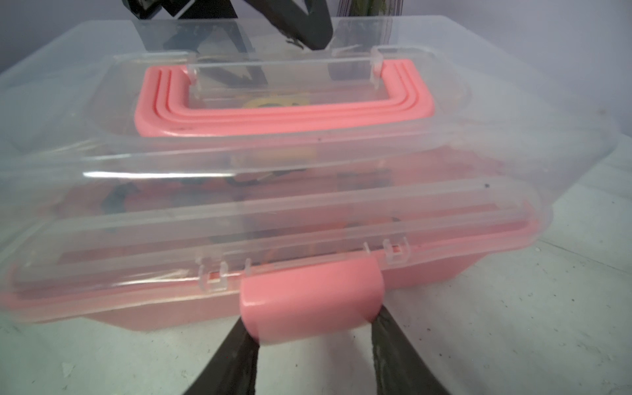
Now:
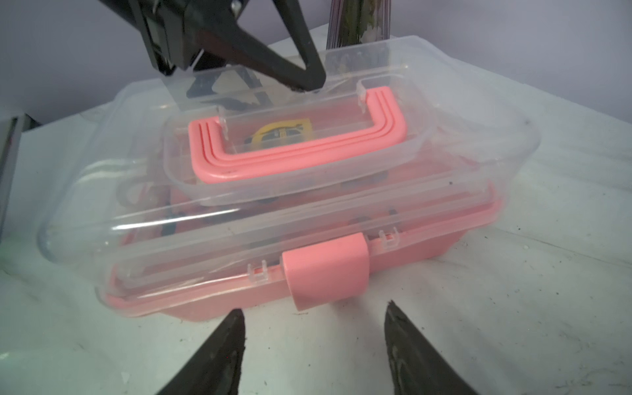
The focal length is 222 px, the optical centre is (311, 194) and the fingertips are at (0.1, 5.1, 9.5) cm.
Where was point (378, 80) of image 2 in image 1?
[398, 52]
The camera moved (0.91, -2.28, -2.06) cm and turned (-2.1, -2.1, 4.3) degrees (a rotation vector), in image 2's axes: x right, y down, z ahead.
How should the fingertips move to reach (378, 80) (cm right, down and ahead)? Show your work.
In image 1: (398, 52)
Lens distortion: small
With the camera's turn undone = (398, 52) rotated by (2.1, 2.1, -4.3) degrees = (398, 31)
Parallax in y = 31 - 80 = -49 px
Pixels from centre = 31 - 194 = -163 px
Depth = (focal length * move down - pixels from centre * move ahead) / parallax = (222 * (-2.28) - (-163) * (-2.06)) / (-49) = (-506.16 - 335.78) / (-49) = -841.94 / (-49) = 17.2 cm
Right of the camera ≈ 5.2 cm
Down from the camera ≈ -8.2 cm
From the fingertips = (right, down, depth) - fingertips = (5.2, -8.2, 17.2) - (0.1, 5.1, 9.5) = (5.1, -13.3, 7.7) cm
Between the fingers? no
